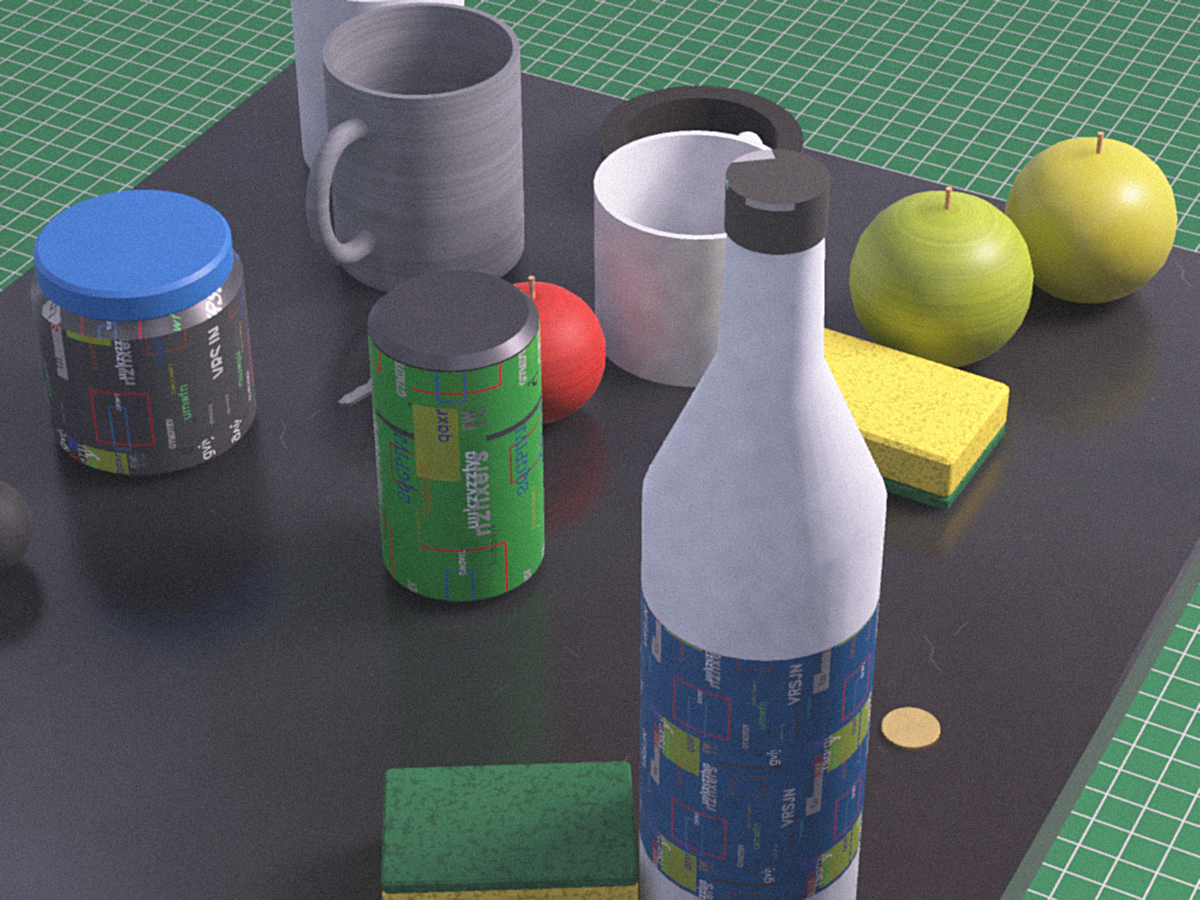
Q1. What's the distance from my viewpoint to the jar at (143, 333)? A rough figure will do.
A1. The depth is 111 cm.

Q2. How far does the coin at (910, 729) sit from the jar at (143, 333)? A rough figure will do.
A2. Straight line: 35 cm.

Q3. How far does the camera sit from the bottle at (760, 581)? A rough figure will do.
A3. Roughly 82 cm.

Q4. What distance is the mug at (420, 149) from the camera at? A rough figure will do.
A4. Around 122 cm.

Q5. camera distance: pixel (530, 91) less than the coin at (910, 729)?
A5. No.

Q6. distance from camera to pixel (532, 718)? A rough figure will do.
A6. Depth: 104 cm.

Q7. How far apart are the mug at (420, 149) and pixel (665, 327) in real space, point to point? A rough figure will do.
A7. I get 14 cm.

